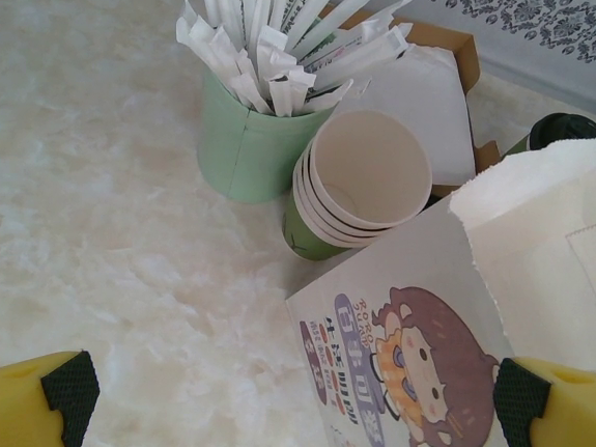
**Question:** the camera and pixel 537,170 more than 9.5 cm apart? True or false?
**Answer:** true

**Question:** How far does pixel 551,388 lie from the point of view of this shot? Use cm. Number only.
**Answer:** 7.6

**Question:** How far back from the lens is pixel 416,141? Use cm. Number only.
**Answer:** 29.2

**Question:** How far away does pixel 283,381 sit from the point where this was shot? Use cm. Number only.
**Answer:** 36.8

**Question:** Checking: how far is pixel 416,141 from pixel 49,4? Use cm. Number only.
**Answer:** 41.7

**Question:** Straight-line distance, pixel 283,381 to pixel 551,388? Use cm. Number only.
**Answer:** 31.8

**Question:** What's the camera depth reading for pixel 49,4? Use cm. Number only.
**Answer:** 43.1

